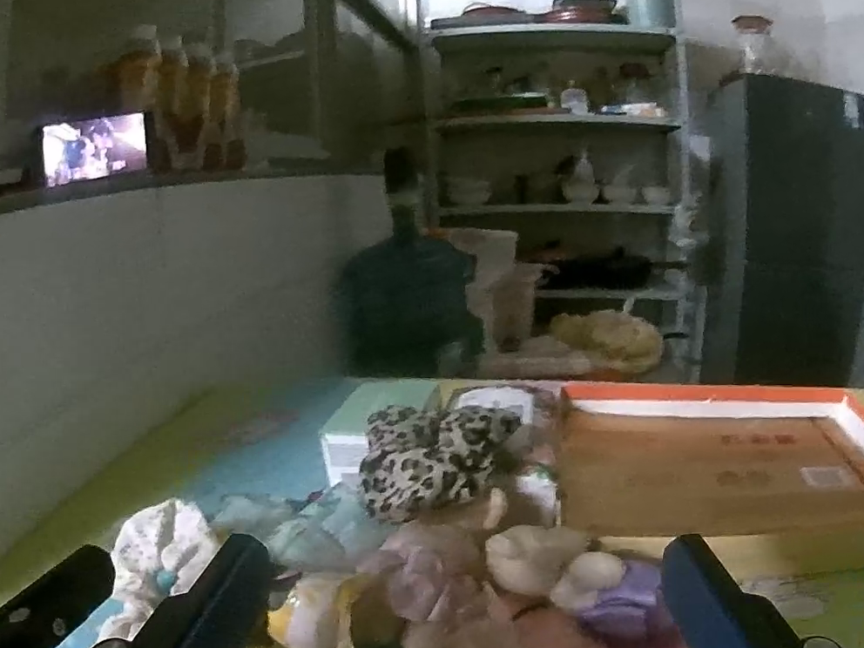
Prompt: the leopard-print cloth broader than 1 in
Write 1 for yes and 0 for no.
Response: 1

Prompt: Measure the straight-line distance from the shallow orange-rimmed cardboard box @ <793, 481> to the leopard-print cloth @ <425, 462>. Report lengths in inches.
Response: The distance is about 11.4 in.

Prompt: Depth to the shallow orange-rimmed cardboard box, please. Report lengths in inches.
Response: I'd say 14.2 in.

